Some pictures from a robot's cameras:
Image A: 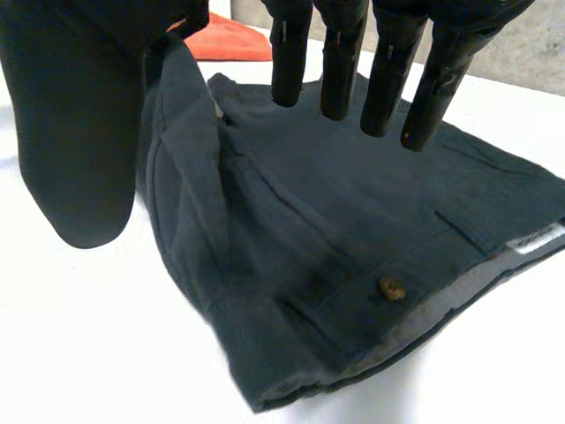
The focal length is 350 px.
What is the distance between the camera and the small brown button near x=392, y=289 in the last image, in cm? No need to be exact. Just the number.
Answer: 24
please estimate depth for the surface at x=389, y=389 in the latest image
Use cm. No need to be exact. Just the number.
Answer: 19
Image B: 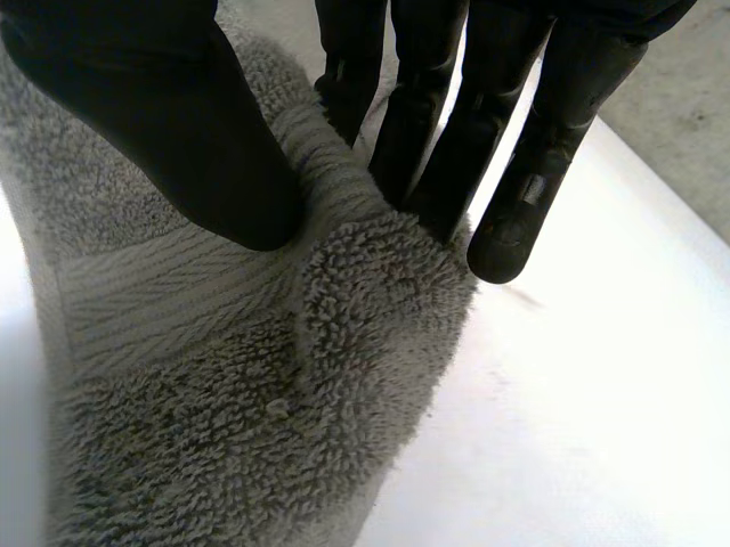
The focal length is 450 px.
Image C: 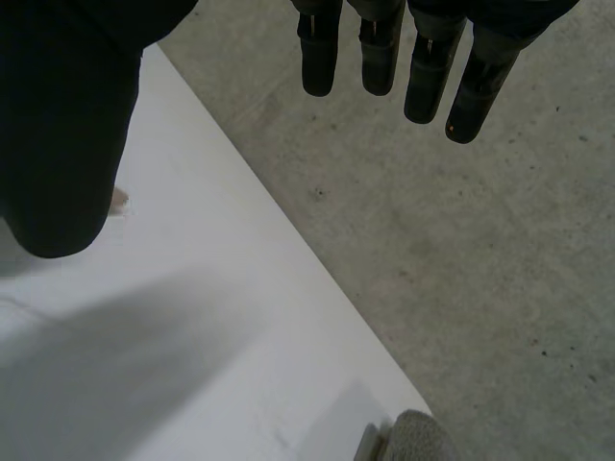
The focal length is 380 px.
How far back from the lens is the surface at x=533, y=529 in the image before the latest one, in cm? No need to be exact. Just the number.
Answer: 16
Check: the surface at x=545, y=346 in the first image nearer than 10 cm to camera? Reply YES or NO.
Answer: NO
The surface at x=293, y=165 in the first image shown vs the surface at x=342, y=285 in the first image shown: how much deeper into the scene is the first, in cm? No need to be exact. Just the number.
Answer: 11
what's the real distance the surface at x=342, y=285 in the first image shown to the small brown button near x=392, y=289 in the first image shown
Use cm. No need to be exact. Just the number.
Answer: 3
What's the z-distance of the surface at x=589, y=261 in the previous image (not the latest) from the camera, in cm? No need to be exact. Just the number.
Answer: 31
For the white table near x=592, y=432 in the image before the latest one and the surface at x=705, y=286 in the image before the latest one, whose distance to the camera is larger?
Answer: surface at x=705, y=286 in the image before the latest one
